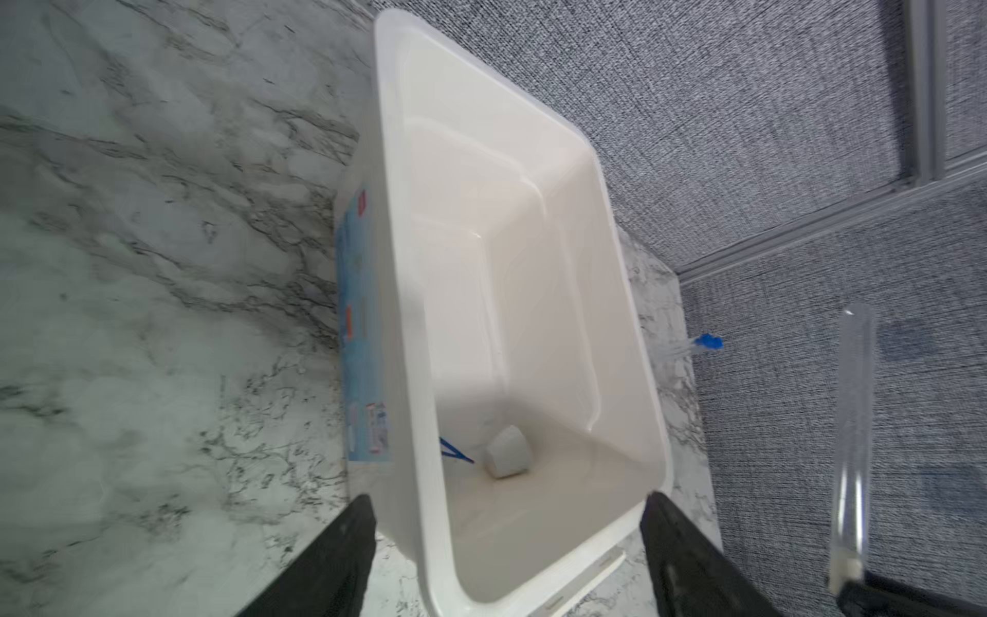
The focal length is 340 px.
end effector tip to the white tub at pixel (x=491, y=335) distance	334 mm
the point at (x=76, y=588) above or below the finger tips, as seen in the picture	below
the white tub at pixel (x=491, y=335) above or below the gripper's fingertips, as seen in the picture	above
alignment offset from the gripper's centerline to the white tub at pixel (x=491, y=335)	15 mm left and 123 mm down
